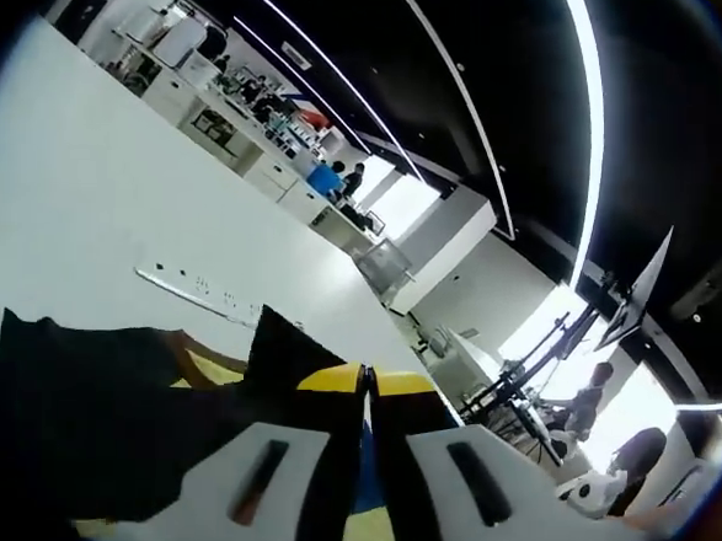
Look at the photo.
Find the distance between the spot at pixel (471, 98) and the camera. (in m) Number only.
2.3
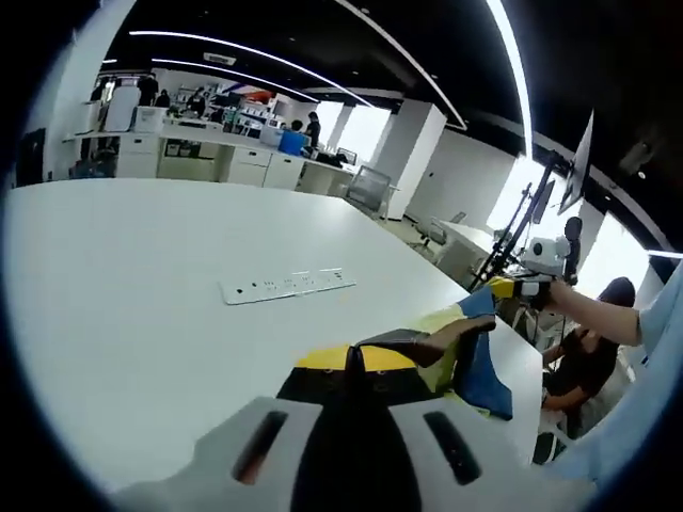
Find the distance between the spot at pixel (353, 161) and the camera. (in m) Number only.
4.4
